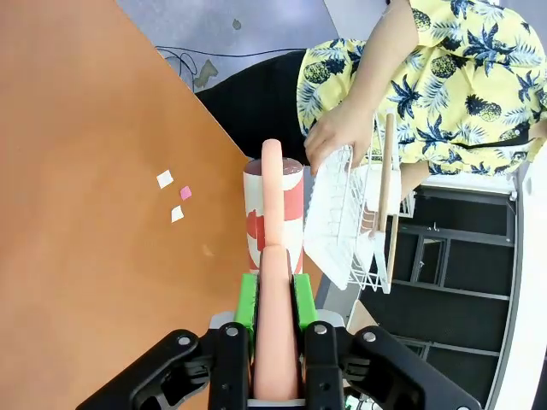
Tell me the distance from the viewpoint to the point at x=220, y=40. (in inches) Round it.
Roughly 67 in from the viewpoint.
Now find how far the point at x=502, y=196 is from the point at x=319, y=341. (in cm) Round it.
That's roughly 571 cm.
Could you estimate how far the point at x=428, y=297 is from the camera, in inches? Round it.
Estimated at 166 in.
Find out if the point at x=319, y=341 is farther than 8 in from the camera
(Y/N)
N
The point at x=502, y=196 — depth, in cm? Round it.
About 426 cm from the camera.
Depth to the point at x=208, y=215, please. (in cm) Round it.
57 cm.
